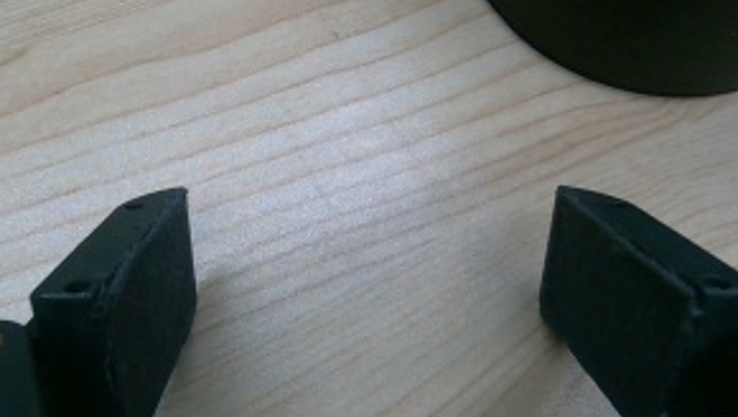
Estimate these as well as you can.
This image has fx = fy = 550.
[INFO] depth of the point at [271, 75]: 0.13 m
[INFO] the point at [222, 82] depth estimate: 0.13 m
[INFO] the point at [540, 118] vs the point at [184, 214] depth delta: 0.04 m
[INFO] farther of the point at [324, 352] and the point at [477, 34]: the point at [477, 34]
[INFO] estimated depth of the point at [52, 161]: 0.11 m
